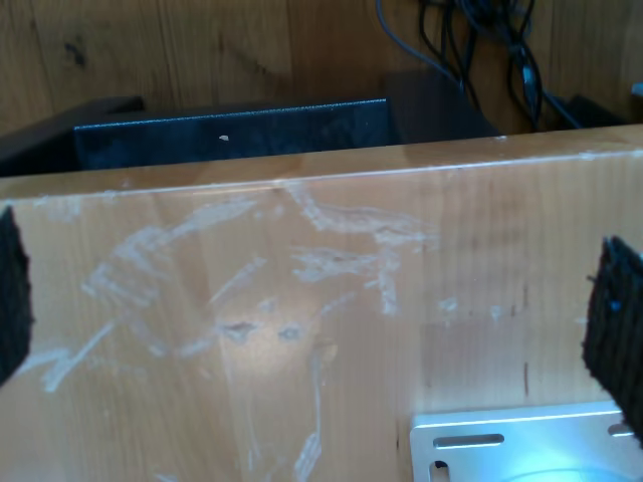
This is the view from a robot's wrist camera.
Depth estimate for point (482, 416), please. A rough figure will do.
0.27 m

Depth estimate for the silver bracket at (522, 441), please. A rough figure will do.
0.27 m

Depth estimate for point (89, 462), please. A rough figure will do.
0.29 m

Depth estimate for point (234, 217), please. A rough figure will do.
0.25 m

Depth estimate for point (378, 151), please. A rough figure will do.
0.26 m

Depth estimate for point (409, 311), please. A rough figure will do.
0.26 m

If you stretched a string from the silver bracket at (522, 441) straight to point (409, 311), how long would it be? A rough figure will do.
0.08 m

